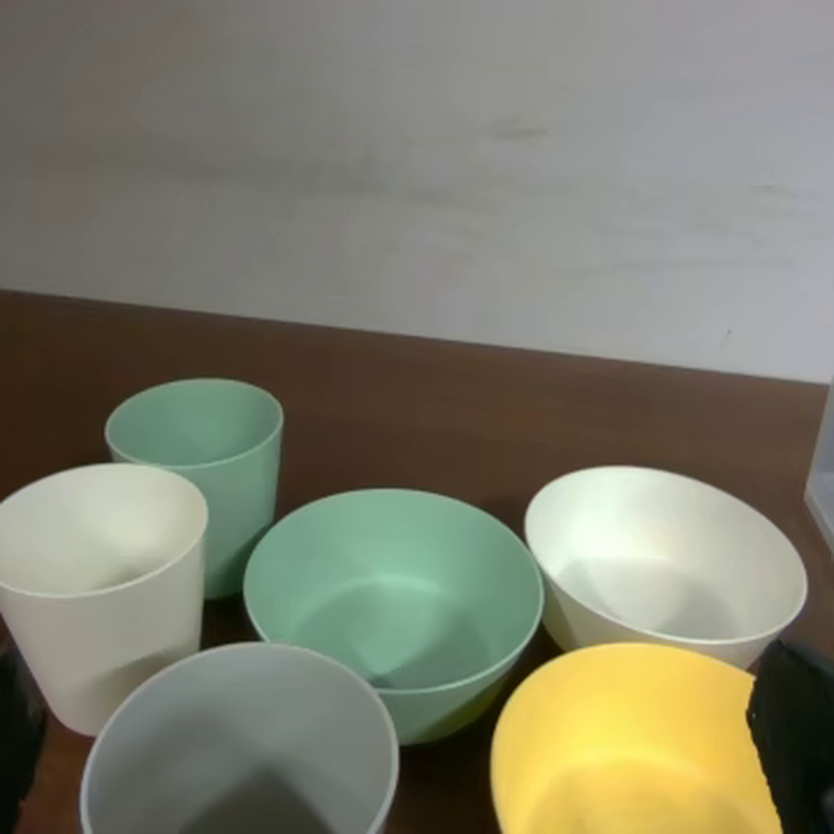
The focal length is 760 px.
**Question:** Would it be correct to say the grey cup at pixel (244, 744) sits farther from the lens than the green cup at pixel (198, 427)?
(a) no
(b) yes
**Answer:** (a)

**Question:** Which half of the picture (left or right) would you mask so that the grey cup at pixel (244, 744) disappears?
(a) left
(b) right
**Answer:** (a)

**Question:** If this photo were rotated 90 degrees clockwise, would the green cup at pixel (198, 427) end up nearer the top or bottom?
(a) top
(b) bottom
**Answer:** (a)

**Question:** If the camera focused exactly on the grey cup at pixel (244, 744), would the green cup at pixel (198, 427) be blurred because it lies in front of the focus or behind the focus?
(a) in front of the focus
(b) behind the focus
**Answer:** (b)

